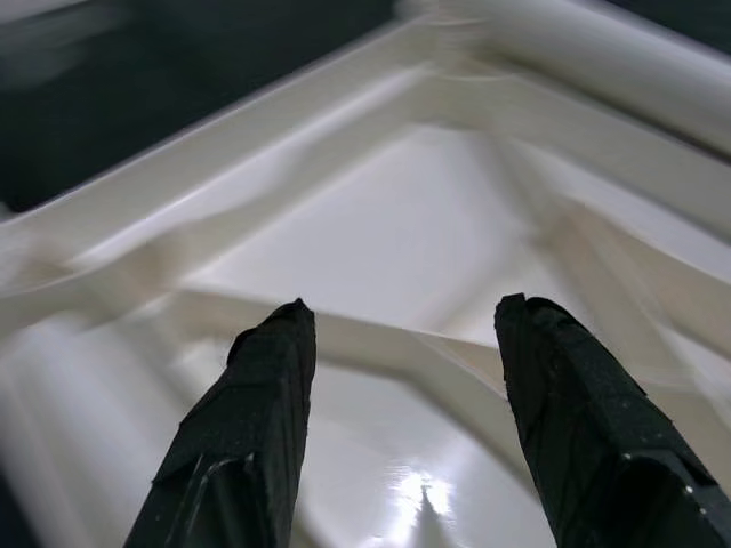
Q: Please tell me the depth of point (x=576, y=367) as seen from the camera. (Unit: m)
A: 0.069 meters
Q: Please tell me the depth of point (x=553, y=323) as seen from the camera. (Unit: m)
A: 0.080 meters
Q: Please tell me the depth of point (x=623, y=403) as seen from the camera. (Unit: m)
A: 0.063 meters
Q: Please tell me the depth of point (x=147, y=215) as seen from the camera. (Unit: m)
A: 0.207 meters
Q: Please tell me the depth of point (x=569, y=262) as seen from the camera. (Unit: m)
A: 0.202 meters
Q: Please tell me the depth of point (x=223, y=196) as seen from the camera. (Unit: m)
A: 0.223 meters
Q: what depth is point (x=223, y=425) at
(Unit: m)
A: 0.063 meters
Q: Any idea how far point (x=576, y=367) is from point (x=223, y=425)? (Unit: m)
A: 0.053 meters
